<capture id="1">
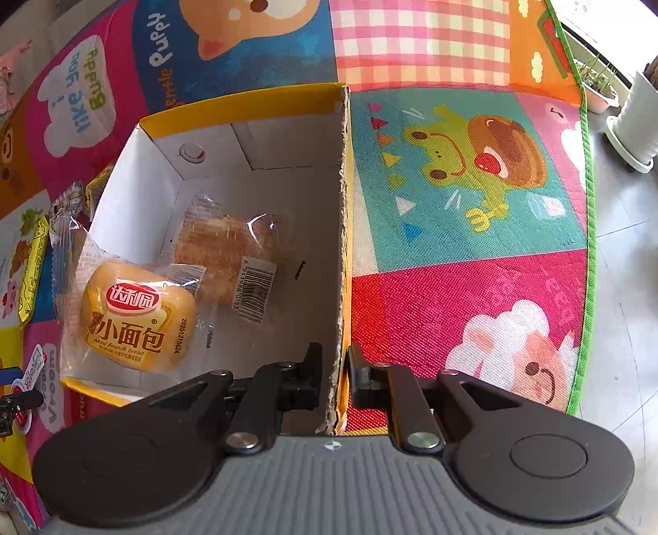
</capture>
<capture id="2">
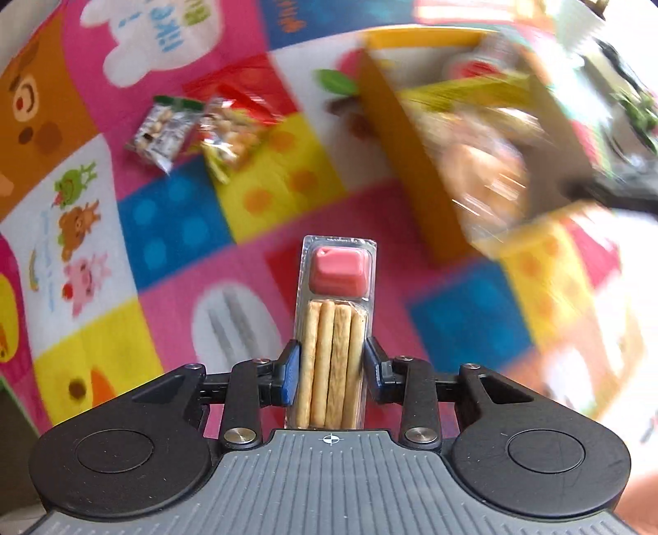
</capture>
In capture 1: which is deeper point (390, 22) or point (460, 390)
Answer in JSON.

{"estimate": "point (390, 22)"}

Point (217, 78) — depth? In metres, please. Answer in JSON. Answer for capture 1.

{"estimate_m": 0.240}

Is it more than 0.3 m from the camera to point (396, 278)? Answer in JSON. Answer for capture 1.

{"estimate": false}

